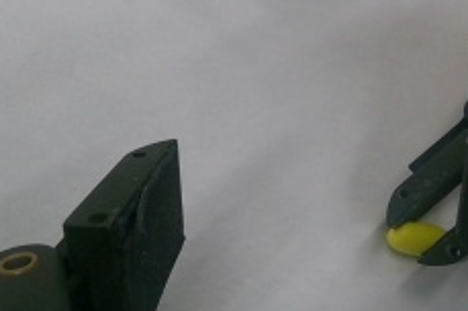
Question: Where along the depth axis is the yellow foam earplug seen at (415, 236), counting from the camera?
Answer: Roughly 15.3 centimetres.

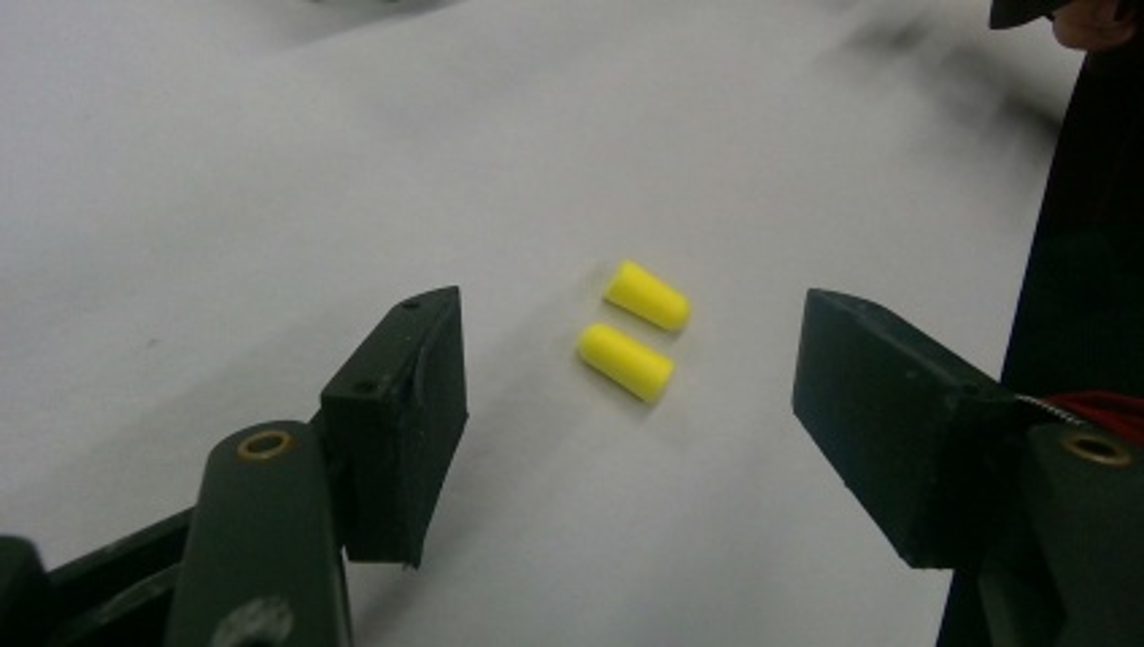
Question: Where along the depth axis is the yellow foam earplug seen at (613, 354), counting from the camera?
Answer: Roughly 15.1 centimetres.

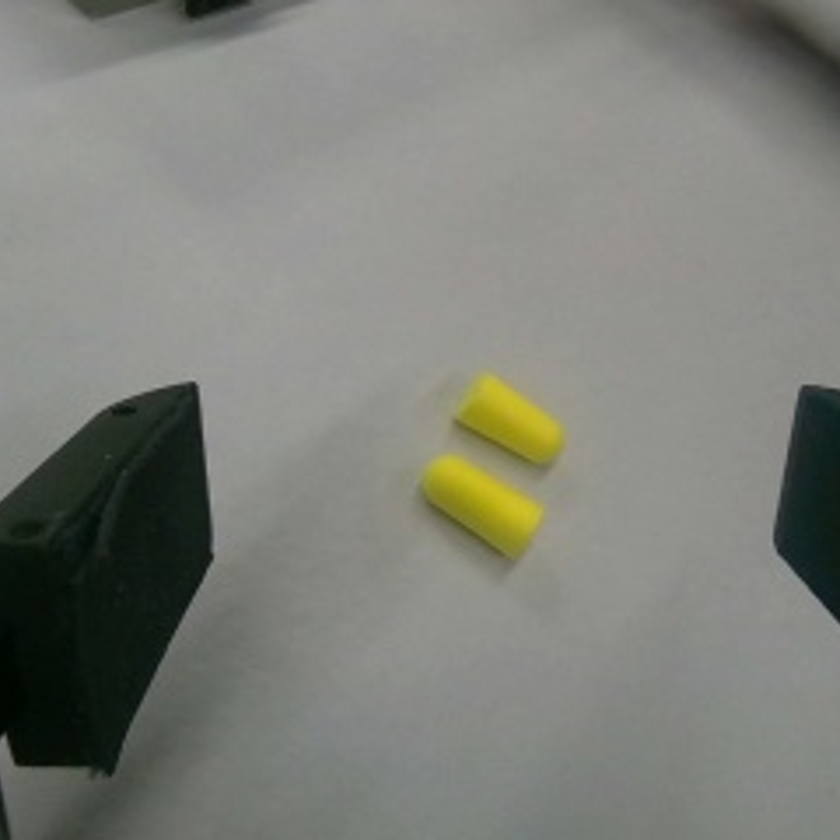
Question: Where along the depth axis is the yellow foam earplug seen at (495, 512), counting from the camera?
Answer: Roughly 15.3 centimetres.

